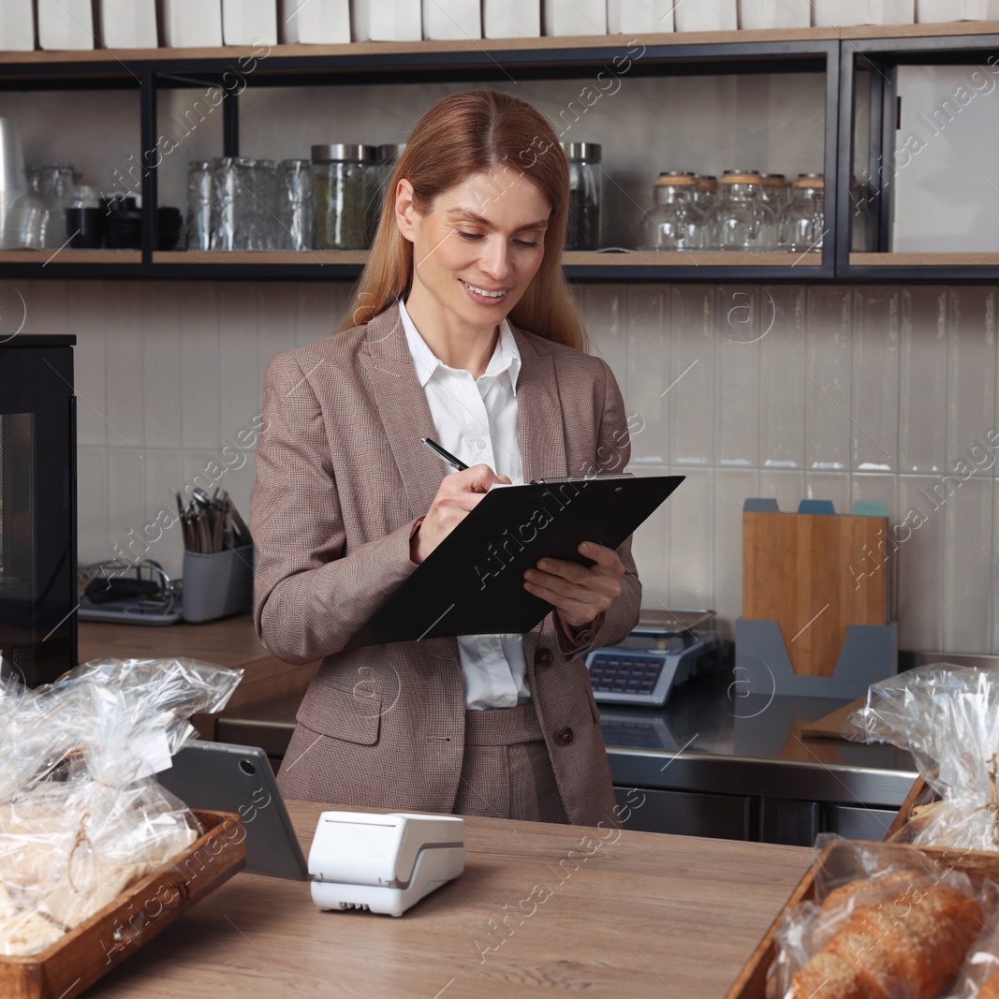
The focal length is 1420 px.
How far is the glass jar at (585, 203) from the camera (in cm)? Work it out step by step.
Endpoints: (581, 141), (585, 251)
Real size ~ 19.6 cm
Apparent size = sqrt((585 - 581)**2 + (251 - 141)**2) = 110 px
Distance from the camera = focal length * real size / apparent size = 1420 * 19.6 / 110 = 253.0 cm
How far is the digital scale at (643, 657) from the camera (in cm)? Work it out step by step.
Endpoints: (599, 701), (708, 610)
Real size ~ 25.2 cm
Apparent size = sqrt((708 - 599)**2 + (701 - 610)**2) = 142 px
Distance from the camera = focal length * real size / apparent size = 1420 * 25.2 / 142 = 252.0 cm
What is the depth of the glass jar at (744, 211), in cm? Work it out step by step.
Endpoints: (744, 171), (744, 251)
Real size ~ 13.8 cm
Apparent size = 251 - 171 = 80 px
Distance from the camera = focal length * real size / apparent size = 1420 * 13.8 / 80 = 244.9 cm
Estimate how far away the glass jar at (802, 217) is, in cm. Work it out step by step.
Endpoints: (803, 173), (803, 251)
Real size ~ 13.2 cm
Apparent size = 251 - 173 = 78 px
Distance from the camera = focal length * real size / apparent size = 1420 * 13.2 / 78 = 240.3 cm
